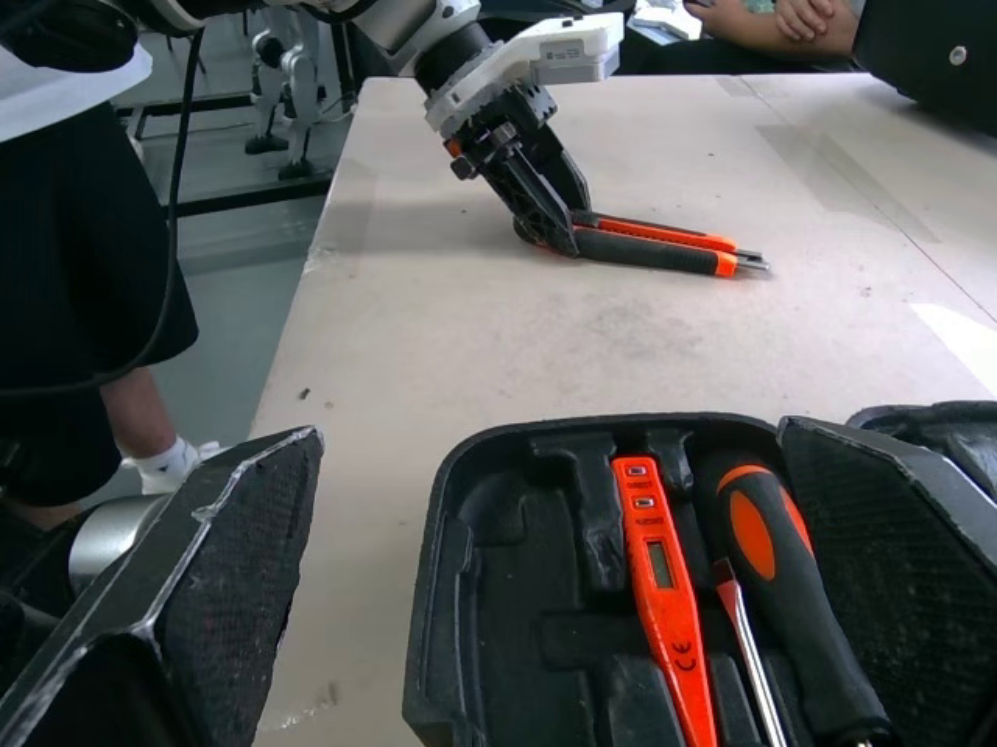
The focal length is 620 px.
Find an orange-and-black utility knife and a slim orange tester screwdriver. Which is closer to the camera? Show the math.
Orange-and-black utility knife: at (603, 237), depth ≈ 34.7 cm
Slim orange tester screwdriver: at (662, 587), depth ≈ 18.9 cm
Compare the depths: 18.9 < 34.7
Closer: slim orange tester screwdriver
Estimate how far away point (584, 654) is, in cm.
18.5
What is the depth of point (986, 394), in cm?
26.6
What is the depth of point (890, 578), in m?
0.072
